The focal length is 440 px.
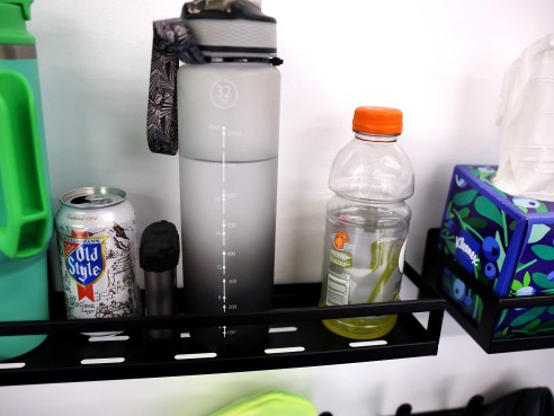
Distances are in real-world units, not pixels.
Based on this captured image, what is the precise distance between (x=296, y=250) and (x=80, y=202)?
28 cm

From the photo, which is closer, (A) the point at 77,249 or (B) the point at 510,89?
(A) the point at 77,249

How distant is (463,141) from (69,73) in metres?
0.51

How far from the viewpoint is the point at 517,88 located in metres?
0.55

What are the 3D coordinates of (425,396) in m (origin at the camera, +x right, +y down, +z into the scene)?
(0.24, 0.31, 0.72)

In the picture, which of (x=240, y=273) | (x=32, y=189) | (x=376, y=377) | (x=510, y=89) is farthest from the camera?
(x=376, y=377)

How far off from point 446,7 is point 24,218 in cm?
53

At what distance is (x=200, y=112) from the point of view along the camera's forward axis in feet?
1.31

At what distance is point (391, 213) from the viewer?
55 centimetres

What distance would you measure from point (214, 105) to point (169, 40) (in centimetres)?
7

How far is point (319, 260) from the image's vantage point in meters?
0.61

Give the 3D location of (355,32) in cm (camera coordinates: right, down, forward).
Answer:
(9, -21, 53)

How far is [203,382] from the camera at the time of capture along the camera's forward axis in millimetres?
619

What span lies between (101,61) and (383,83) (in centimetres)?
34

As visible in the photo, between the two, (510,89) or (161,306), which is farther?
(510,89)

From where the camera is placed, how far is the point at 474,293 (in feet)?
1.70

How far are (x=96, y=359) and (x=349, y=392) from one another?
0.41 meters

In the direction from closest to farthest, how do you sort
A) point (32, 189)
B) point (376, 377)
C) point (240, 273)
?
point (32, 189) → point (240, 273) → point (376, 377)

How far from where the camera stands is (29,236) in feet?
1.23

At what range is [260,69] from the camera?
40cm

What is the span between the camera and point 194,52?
38 cm

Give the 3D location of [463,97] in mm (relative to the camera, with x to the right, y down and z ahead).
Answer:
(249, -148, 589)
